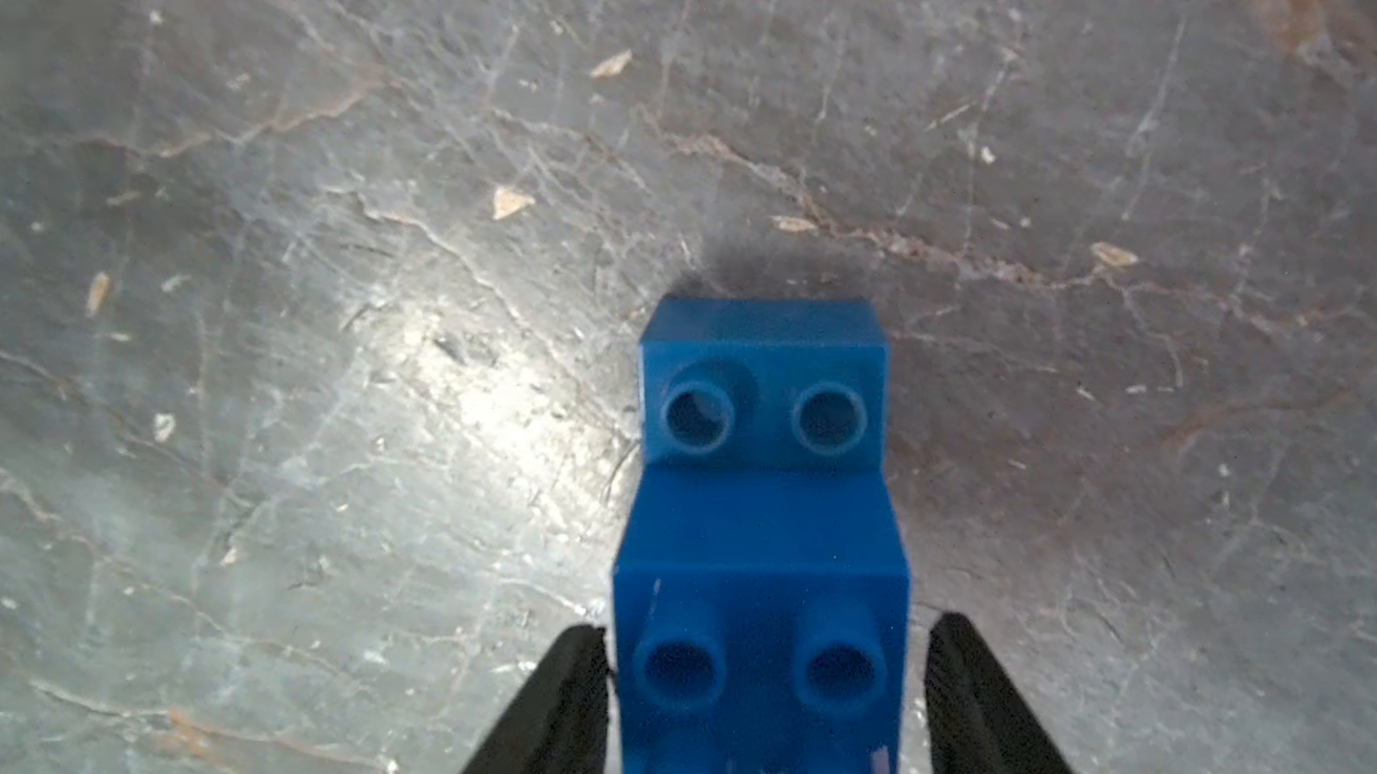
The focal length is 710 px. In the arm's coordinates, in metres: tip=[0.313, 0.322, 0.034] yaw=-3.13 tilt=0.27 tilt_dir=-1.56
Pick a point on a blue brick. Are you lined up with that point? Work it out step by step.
Blue brick: at (764, 377)
Going straight down, the gripper lands at: (763, 685)
Error right in the image ~ 0.000 m
Error up in the image ~ 0.040 m
Image right, in the arm's axes = (cos(yaw), sin(yaw)) = (cos(-3.13), sin(-3.13)) = (-1.000, -0.012)
Image up, in the arm's axes = (-sin(yaw), cos(yaw)) = (0.012, -1.000)
Move = error right * image right + error up * image up = 0.000 * (-1.000, -0.012) + 0.040 * (0.012, -1.000) = (0.000, -0.040) m
Goal = tip + move = (0.313, 0.322) + (0.000, -0.040) = (0.313, 0.282) m
Length of the move = sqrt(0.000**2 + (-0.040)**2) = 0.040 m
Lined up (within 0.02 m)? 0.040 >= 0.02, so no
